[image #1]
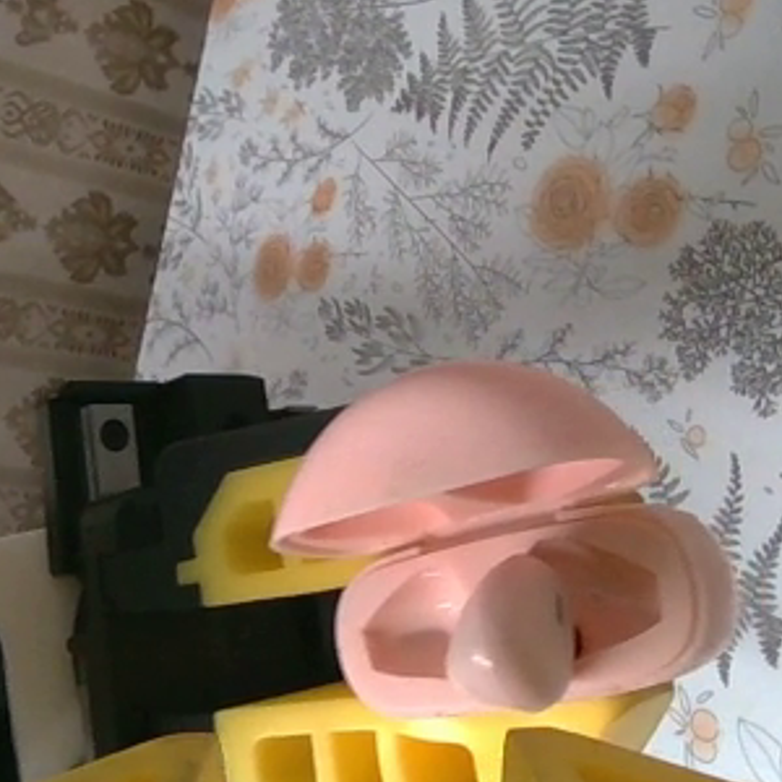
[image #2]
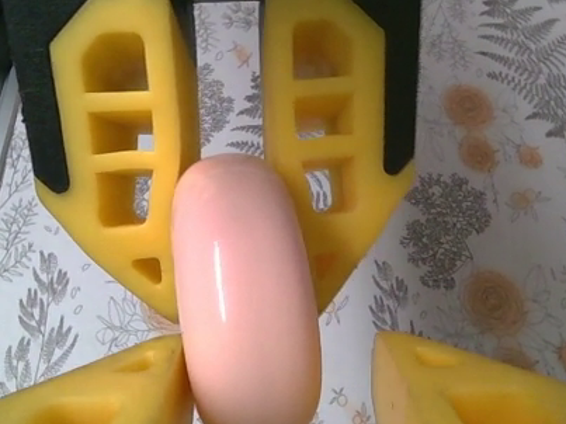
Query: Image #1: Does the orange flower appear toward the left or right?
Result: right
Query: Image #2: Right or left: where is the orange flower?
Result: right
